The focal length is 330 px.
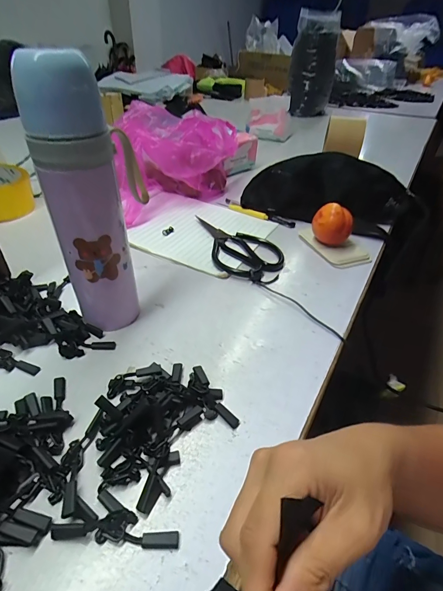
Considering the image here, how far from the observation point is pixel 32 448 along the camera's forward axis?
0.248 meters

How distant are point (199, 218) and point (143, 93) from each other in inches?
33.82

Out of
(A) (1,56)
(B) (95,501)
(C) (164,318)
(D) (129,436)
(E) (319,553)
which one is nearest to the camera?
(E) (319,553)

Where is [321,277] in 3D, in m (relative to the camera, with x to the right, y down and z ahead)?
(0.136, -0.024, 0.455)

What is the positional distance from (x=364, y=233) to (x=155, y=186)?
387mm

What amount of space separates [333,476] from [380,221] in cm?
51.9

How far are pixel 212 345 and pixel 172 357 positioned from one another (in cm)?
4.4

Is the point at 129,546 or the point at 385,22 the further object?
the point at 385,22

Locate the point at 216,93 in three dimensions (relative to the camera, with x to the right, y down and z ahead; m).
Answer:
(-0.020, -0.908, 1.529)

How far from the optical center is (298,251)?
0.509 m

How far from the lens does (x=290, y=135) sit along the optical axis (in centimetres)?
104.0

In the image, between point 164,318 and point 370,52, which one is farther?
point 370,52

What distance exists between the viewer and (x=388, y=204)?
0.568 m

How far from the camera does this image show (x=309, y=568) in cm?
14.7

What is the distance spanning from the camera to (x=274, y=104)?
36.99 inches

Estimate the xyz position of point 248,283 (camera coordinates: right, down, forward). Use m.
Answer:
(0.035, -0.015, 0.439)

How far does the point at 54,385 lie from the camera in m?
0.305

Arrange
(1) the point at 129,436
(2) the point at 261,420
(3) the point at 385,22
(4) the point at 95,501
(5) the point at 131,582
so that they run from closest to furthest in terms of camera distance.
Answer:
(5) the point at 131,582 < (4) the point at 95,501 < (1) the point at 129,436 < (2) the point at 261,420 < (3) the point at 385,22

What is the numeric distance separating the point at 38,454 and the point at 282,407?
7.89 inches

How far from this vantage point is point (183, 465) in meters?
0.256

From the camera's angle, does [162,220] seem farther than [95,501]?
Yes

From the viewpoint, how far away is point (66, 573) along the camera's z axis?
0.202m

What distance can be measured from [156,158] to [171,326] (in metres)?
0.308
